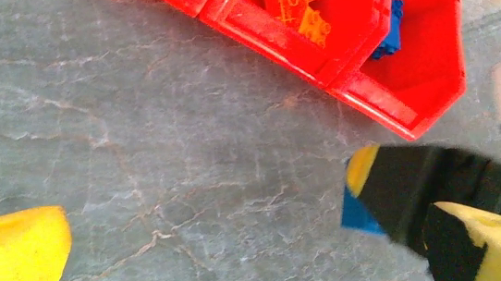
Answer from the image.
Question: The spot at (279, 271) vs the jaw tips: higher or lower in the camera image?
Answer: lower

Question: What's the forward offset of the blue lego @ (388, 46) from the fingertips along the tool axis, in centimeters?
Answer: 27.2

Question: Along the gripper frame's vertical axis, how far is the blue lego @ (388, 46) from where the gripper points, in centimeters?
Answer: down: 4.6

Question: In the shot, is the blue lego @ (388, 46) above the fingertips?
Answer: yes

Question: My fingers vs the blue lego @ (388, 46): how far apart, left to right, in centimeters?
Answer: right: 14.1

